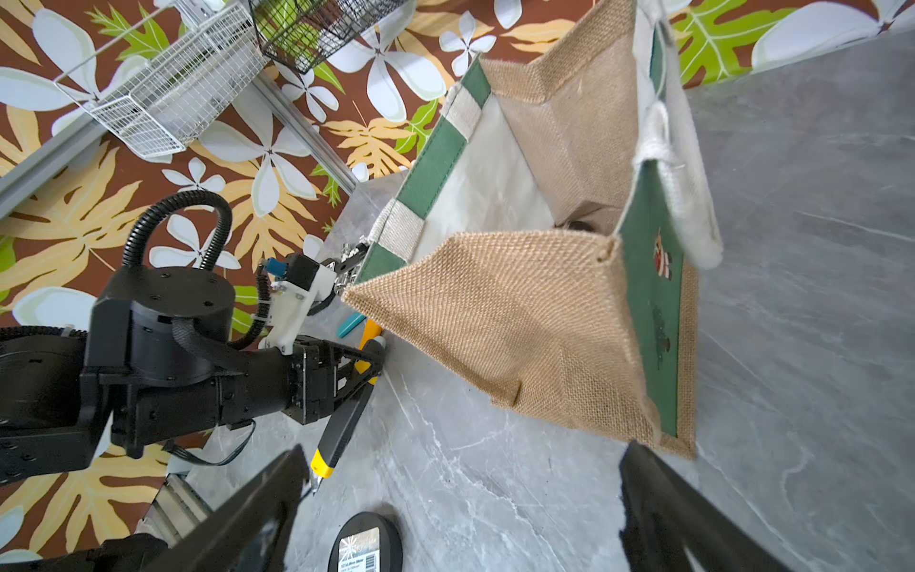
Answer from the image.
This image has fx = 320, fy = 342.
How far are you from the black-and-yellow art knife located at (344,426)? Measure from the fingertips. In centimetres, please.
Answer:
31.7 centimetres
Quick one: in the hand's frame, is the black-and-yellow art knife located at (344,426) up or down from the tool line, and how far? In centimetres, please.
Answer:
21.1 centimetres down
